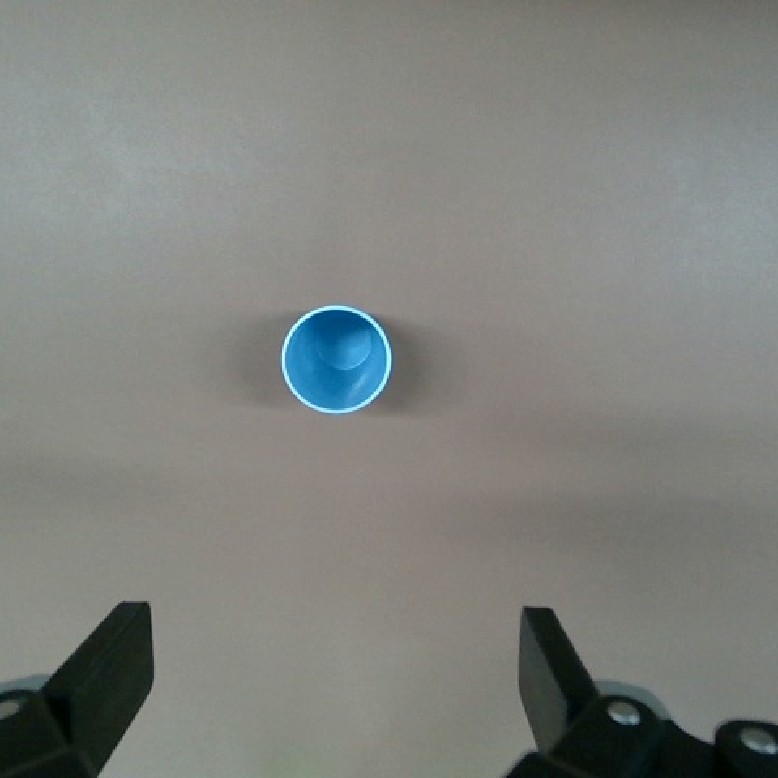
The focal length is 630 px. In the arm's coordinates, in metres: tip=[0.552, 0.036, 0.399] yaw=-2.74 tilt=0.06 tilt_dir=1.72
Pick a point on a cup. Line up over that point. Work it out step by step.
Cup: pixel (339, 362)
Where the gripper would land: (370, 404)
Gap right in the image ~ -0.029 m
Gap up in the image ~ 0.018 m
Image right, in the arm's axes = (cos(yaw), sin(yaw)) = (cos(-2.74), sin(-2.74)) = (-0.920, -0.391)
Image up, in the arm's axes = (-sin(yaw), cos(yaw)) = (0.391, -0.920)
Move = gap right * image right + gap up * image up = -0.029 * (-0.920, -0.391) + 0.018 * (0.391, -0.920) = (0.034, -0.005) m
Goal = tip + move = (0.552, 0.036) + (0.034, -0.005) = (0.586, 0.031) m
Distance to move = sqrt(0.034**2 + (-0.005)**2) = 0.034 m
Lined up to begin with (within 0.02 m)? 0.034 >= 0.02, so no
